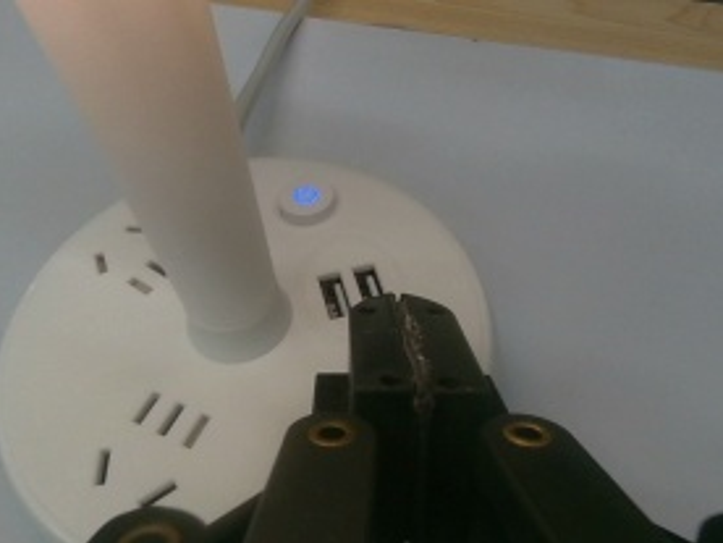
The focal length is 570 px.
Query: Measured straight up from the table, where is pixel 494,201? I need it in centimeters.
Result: 0.0 cm
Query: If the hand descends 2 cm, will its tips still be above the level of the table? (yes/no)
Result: yes
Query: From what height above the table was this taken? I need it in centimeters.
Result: 13.7 cm
